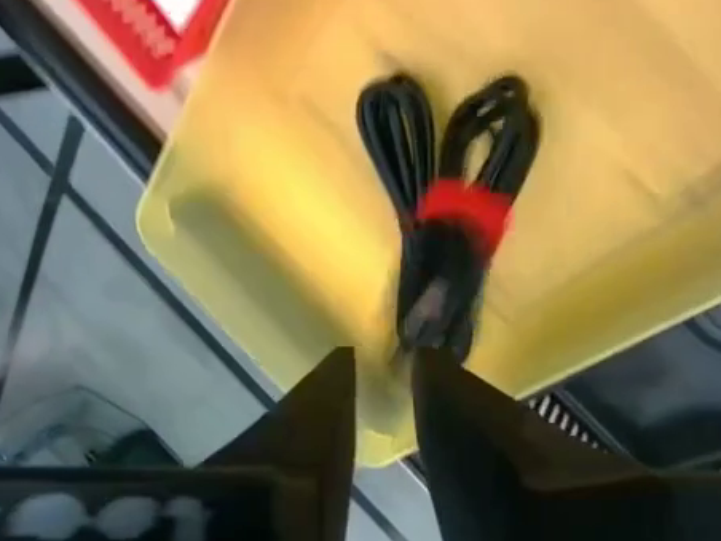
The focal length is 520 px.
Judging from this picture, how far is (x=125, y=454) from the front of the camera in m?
2.48

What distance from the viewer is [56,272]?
2.25 m

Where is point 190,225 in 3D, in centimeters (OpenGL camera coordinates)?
(-9.6, 2.5, -28.7)

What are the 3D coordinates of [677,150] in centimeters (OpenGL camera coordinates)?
(11.9, 4.5, -19.9)

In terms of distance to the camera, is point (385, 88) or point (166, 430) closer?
point (385, 88)

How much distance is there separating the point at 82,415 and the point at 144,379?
82.7 cm

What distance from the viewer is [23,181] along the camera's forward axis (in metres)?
2.05

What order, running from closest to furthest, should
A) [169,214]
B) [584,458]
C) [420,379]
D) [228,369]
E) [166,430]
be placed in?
[584,458], [420,379], [169,214], [228,369], [166,430]

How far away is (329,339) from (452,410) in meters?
0.23

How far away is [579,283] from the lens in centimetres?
23.7

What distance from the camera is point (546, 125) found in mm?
216

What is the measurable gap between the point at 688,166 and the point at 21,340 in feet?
10.77

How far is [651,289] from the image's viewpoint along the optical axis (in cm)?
19.8

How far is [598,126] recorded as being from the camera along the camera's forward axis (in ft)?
0.68

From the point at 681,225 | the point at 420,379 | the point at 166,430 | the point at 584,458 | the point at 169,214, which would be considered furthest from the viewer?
the point at 166,430

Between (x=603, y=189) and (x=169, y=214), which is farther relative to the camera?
(x=169, y=214)

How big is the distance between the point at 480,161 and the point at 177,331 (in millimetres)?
1950

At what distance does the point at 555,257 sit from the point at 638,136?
0.201ft

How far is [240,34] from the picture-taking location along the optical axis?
20.5cm

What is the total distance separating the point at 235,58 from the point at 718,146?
0.617 ft

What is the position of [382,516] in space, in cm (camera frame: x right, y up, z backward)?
(8.0, -92.9, -193.2)

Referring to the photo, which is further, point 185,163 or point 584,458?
point 185,163

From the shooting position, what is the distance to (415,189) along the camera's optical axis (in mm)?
232
